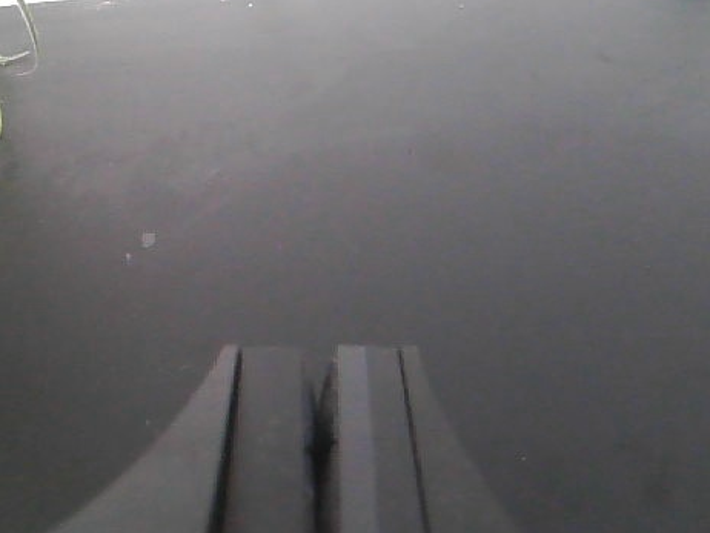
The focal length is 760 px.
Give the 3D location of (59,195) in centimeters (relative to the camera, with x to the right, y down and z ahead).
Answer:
(-18.0, -4.3, 45.6)

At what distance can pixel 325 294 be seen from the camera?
0.359 m

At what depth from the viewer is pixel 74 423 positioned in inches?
11.98

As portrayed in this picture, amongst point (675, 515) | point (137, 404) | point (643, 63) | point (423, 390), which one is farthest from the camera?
point (643, 63)

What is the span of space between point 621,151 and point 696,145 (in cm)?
4.1

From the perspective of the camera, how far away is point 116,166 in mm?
484

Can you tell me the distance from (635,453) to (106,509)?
23.0 centimetres

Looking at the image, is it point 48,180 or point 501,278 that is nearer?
point 501,278

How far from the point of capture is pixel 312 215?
41.6 centimetres

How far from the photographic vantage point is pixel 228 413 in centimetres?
10.1

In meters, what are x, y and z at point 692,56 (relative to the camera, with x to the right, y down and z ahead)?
(0.237, -0.149, 0.539)

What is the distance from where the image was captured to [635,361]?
12.12 inches

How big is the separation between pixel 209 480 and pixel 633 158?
397 mm

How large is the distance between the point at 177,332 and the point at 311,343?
0.063 m

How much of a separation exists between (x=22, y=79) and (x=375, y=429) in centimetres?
62.4

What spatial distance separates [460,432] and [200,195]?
22.8 centimetres

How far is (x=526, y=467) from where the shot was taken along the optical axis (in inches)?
10.63

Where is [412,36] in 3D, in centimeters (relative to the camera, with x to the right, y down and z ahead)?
(4.9, -19.4, 63.1)

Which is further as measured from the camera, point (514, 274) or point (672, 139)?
point (672, 139)

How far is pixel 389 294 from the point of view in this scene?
355 millimetres

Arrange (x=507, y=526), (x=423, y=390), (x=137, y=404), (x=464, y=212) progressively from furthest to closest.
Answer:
(x=464, y=212)
(x=137, y=404)
(x=423, y=390)
(x=507, y=526)

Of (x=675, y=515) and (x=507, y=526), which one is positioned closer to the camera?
(x=507, y=526)

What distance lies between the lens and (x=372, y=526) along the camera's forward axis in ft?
0.273
